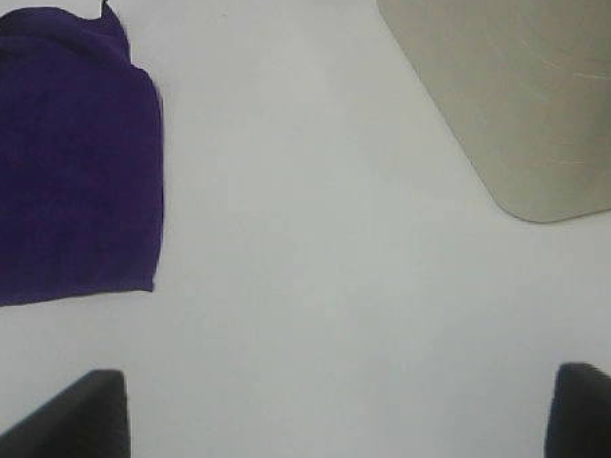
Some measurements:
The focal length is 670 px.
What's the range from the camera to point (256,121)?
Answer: 53.5 cm
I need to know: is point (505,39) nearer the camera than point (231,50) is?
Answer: Yes
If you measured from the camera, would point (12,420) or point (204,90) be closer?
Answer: Point (12,420)
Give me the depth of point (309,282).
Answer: 42.7 cm
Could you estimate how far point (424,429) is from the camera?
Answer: 36.1 cm
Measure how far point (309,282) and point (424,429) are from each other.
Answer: 11.7 cm
